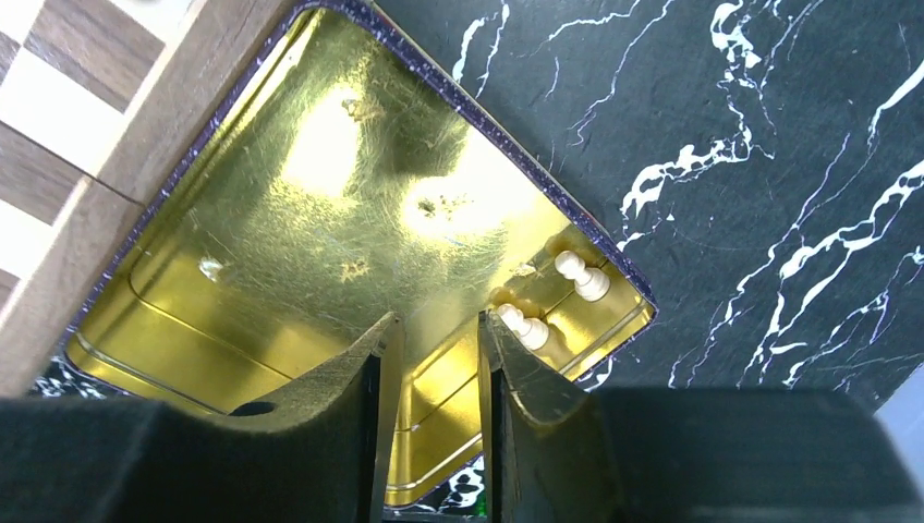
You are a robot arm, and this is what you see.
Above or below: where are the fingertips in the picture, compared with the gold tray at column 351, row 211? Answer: Below.
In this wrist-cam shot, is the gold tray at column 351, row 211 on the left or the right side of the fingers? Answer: Left.
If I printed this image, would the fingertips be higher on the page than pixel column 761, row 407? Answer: Yes.
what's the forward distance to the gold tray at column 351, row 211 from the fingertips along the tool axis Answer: Roughly 70 millimeters.
